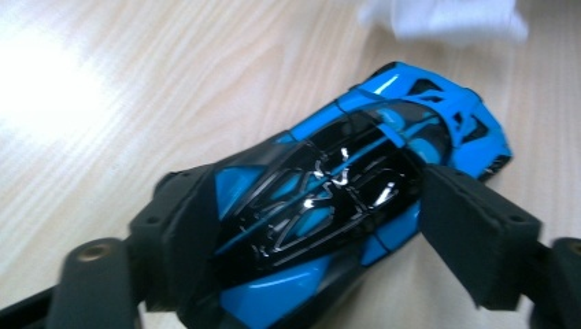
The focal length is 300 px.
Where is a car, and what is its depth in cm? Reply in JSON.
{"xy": [315, 193], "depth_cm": 8.8}
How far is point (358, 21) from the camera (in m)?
0.189
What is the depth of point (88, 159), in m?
0.145
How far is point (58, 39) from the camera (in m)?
0.187
